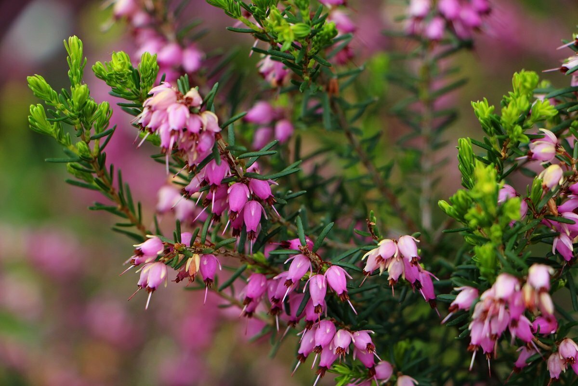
Okay, the flower cluster seen at (508, 310) versus the small green bud seen at (75, 60): which one's closer to the camera?
the flower cluster

How much is the distance from the small green bud seen at (75, 60) to the flower cluster seen at (508, 310)?
93 millimetres

The drooping flower bell seen at (208, 270): less than 300 millimetres from camera?
yes

How far away from the viewer does the point at (160, 118) sit?
128 millimetres

Find the depth of the flower bud seen at (318, 291).
134 millimetres

